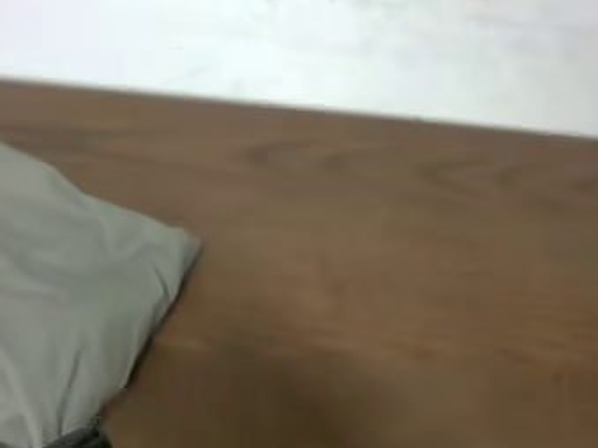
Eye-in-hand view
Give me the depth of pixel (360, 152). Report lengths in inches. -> 26.3 inches, roughly.
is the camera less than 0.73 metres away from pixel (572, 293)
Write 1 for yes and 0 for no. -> 1
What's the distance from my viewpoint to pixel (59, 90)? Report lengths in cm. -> About 70.6 centimetres from the camera.
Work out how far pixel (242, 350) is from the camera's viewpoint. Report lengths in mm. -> Depth: 478 millimetres.
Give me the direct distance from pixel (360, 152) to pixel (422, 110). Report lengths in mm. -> They're about 113 millimetres apart.
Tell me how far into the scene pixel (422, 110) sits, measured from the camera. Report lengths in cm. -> About 71.5 centimetres from the camera.
